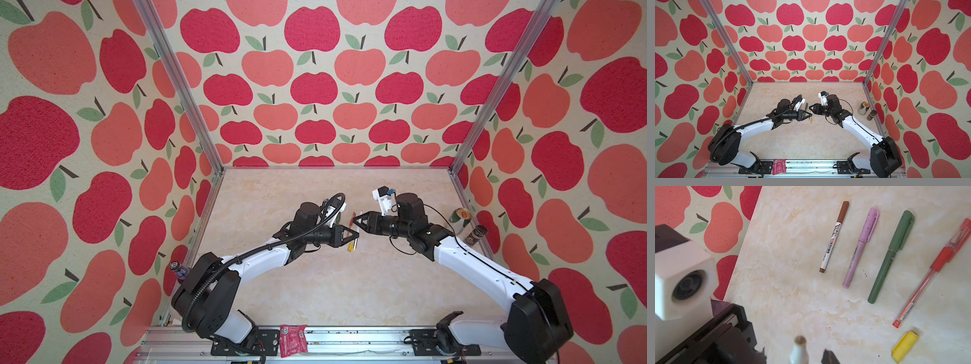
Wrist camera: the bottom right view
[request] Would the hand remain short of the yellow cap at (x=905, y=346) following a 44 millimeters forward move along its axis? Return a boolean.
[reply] True
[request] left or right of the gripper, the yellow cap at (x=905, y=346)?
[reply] Right
